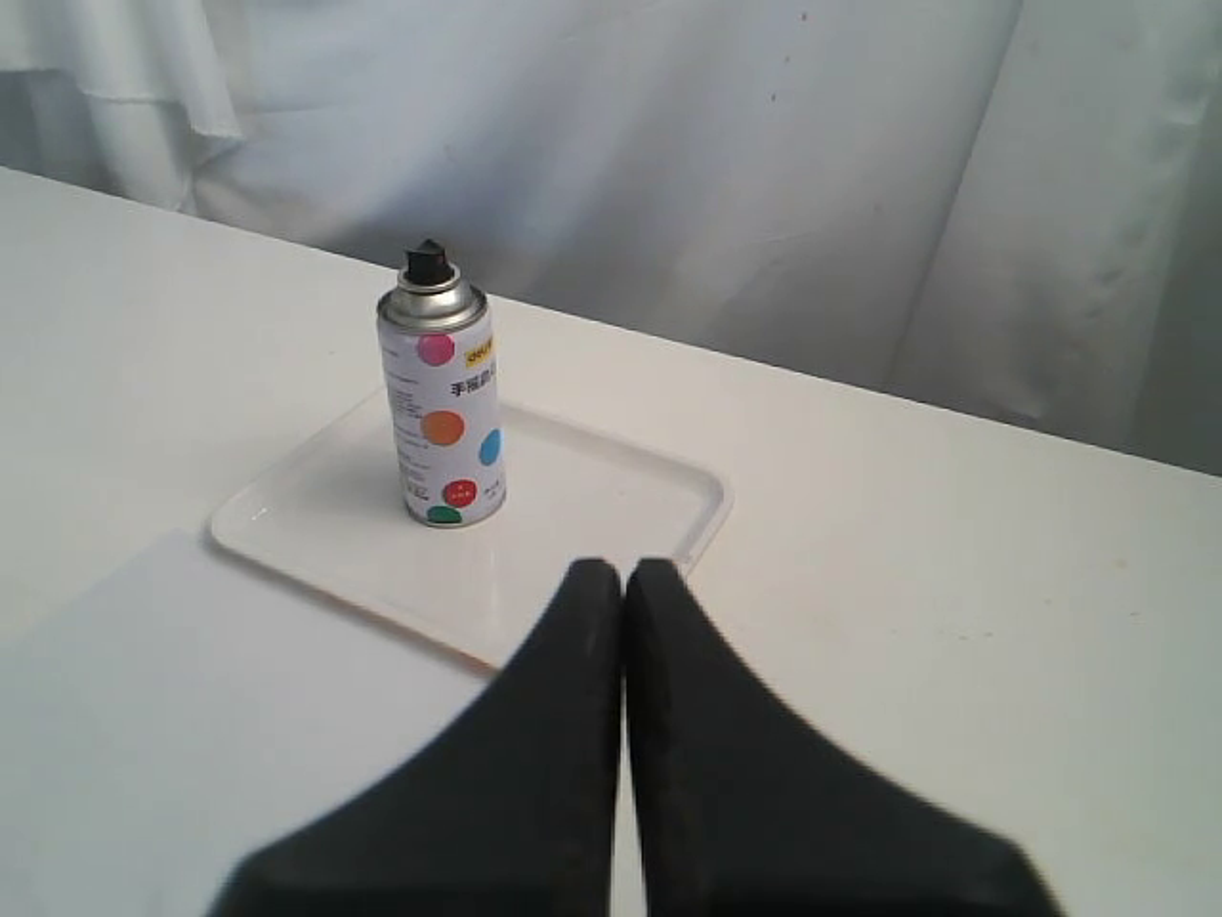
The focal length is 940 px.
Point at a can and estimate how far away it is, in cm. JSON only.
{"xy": [434, 319], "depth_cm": 46.0}
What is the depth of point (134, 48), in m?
0.942
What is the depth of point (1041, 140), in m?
0.720
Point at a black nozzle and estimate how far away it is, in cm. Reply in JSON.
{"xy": [430, 268], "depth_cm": 46.5}
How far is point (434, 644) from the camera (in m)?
0.474
